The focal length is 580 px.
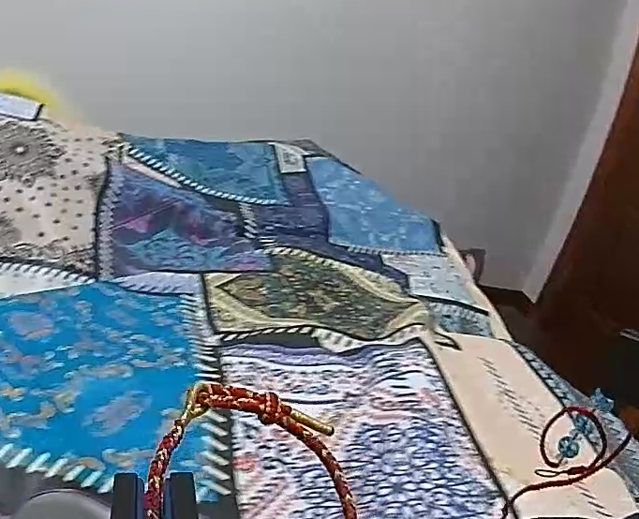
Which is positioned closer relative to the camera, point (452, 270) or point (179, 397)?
point (179, 397)

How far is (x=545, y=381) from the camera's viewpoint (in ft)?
1.752

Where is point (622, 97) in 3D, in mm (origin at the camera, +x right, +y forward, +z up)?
(1253, 2028, 669)

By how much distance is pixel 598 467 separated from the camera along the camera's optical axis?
41.7 cm

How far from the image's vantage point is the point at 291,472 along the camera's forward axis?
330 mm

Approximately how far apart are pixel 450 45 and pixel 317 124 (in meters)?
0.525

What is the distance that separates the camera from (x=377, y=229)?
0.870 m

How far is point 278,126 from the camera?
1643mm

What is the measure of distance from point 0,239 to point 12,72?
3.171 feet

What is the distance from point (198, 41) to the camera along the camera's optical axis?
1.429m

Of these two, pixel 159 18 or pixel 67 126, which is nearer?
pixel 67 126

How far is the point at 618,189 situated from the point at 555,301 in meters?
0.538

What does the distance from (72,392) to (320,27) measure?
1.444 metres

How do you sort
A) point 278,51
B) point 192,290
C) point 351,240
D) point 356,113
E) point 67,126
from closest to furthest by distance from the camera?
point 192,290 < point 67,126 < point 351,240 < point 278,51 < point 356,113

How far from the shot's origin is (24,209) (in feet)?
1.791

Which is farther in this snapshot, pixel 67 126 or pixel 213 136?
pixel 213 136

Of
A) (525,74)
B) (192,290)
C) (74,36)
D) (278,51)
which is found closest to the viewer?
(192,290)

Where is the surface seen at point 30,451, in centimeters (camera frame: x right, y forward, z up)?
(-14.5, 25.5, -9.7)

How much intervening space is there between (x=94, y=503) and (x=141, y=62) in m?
1.365

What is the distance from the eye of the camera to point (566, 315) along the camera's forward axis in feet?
7.209

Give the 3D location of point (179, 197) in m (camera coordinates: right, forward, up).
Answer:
(-0.175, 0.716, 0.081)

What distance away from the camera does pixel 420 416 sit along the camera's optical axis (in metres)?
0.354

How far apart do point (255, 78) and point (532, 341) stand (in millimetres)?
1482
